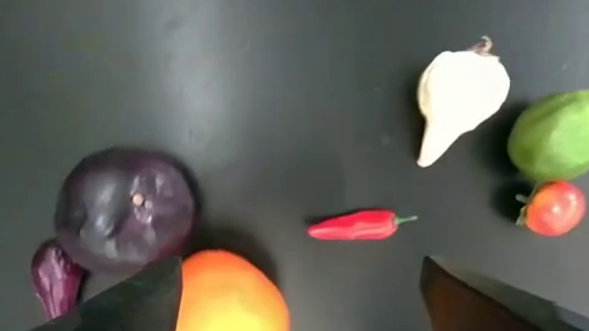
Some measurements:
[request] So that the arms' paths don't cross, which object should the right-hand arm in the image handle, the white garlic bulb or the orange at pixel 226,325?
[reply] the white garlic bulb
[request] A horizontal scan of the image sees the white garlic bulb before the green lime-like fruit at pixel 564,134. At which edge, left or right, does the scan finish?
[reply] right
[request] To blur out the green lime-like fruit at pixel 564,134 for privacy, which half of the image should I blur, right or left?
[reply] right
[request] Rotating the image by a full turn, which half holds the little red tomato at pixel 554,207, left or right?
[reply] right
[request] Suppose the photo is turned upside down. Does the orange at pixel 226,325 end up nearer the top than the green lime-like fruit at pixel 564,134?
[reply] yes
